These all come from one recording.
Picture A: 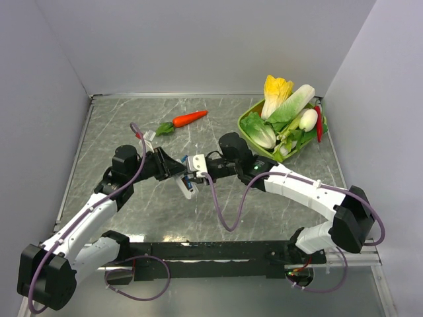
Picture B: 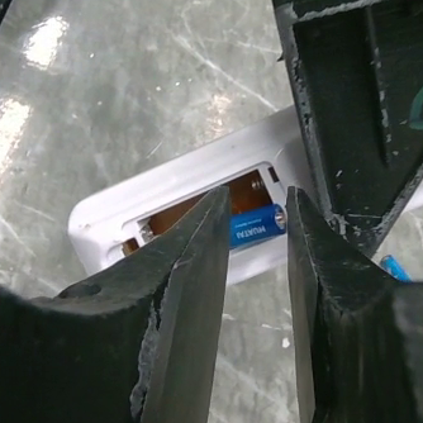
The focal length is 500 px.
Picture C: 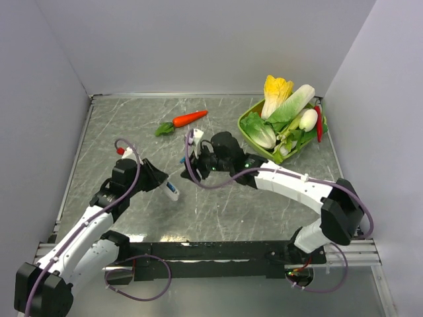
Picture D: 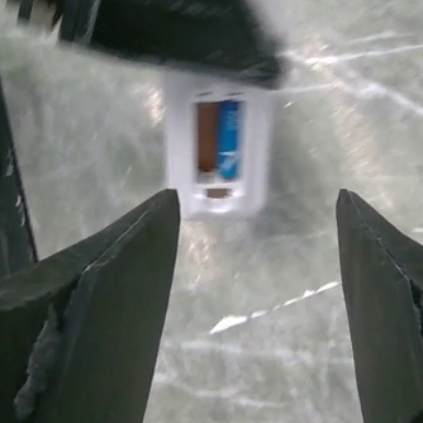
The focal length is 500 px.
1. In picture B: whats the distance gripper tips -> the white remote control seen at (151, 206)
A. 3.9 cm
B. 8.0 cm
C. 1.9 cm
A
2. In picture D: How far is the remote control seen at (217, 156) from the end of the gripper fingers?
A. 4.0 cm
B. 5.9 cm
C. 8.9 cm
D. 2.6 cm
C
